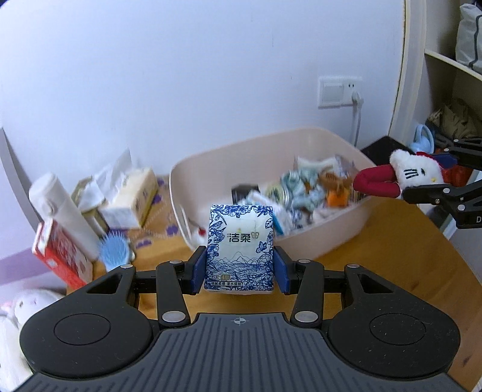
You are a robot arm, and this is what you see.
Any idea how wide the tissue pack at column 240, row 240 is?
Answer: 4.0 centimetres wide.
camera to the beige bin at column 201, row 180 distance pls
Answer: 39.4 centimetres from the camera.
Tell me: the tissue pack at column 240, row 240 or the white plush at column 414, row 170, which is nearer the camera?
Answer: It's the tissue pack.
